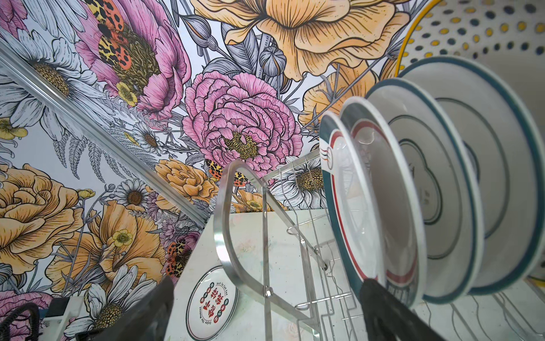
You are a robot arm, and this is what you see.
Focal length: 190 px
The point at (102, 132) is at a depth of 26.4 in.
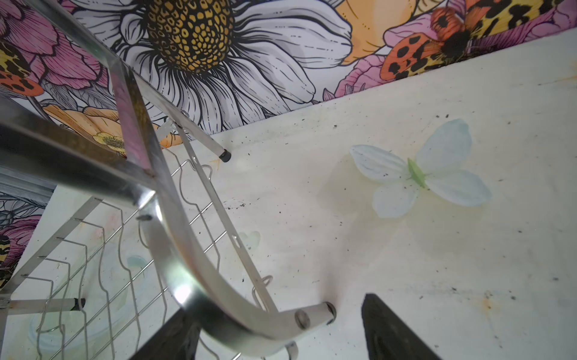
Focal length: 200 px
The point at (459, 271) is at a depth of 6.0 in.
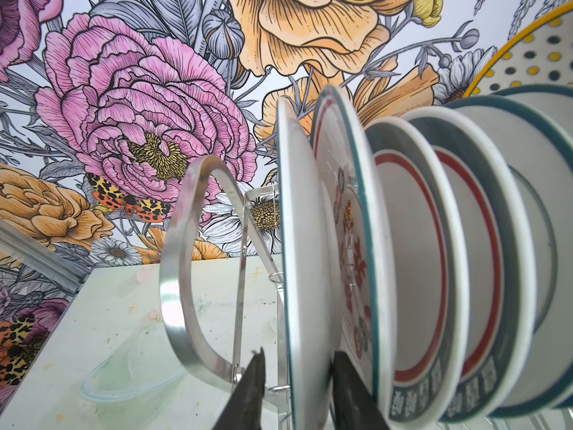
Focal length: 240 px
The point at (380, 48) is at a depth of 12.7 in.
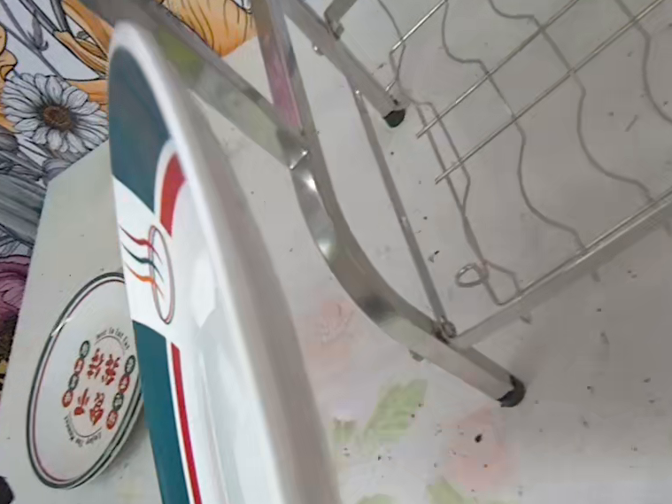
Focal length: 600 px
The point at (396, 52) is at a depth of 19.7 in.
